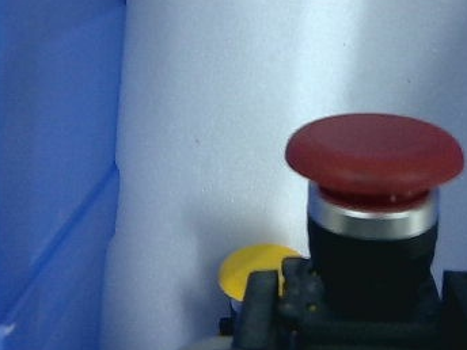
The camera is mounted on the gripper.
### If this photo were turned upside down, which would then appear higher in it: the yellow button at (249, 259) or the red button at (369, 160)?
The yellow button.

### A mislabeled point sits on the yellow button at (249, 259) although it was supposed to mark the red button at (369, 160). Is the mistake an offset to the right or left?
Left.

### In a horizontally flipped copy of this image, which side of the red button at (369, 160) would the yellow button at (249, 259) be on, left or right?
Right.

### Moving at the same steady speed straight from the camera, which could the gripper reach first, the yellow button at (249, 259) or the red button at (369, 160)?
The red button.

